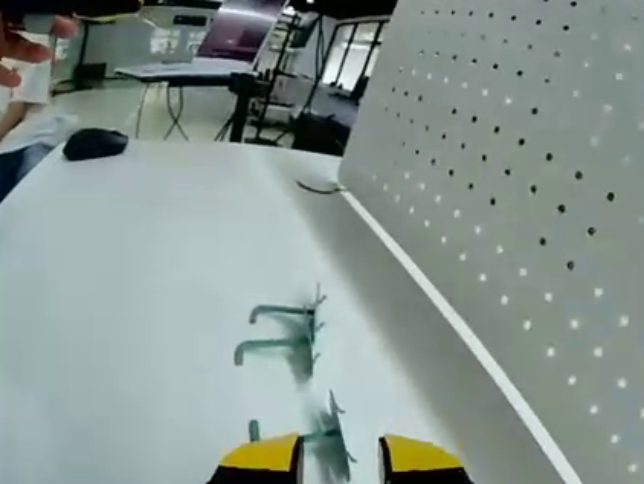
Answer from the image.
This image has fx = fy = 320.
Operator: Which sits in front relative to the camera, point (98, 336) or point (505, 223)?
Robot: point (98, 336)
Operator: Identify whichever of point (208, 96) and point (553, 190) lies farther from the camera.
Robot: point (208, 96)
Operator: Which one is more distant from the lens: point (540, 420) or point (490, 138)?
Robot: point (490, 138)
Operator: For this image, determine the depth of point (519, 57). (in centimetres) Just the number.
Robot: 18.3
